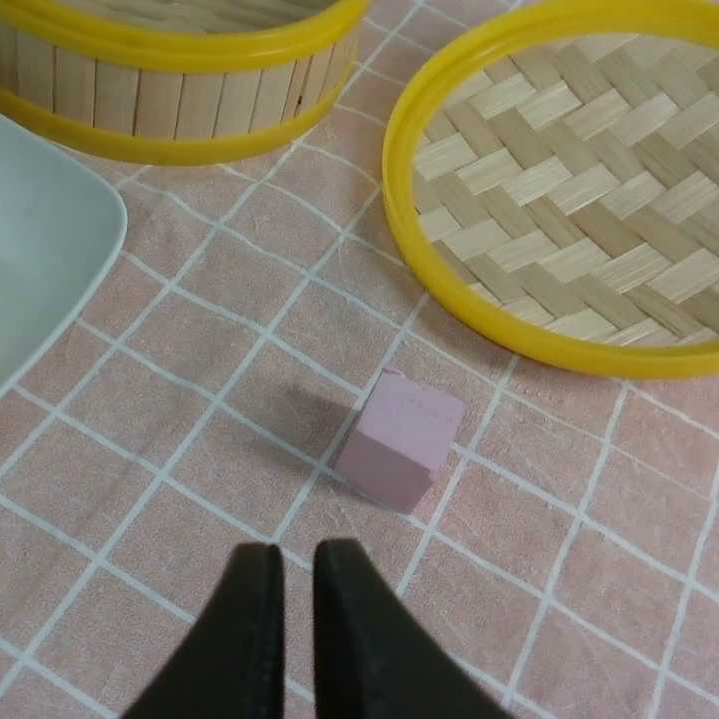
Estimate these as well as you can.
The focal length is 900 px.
1. Suppose the image were accidentally flipped horizontally. Would the woven bamboo lid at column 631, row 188 then show up to the right or left of the small pink cube at column 395, row 450?
left
2. Would the woven bamboo lid have to move rightward in the picture to reach its centre?
no
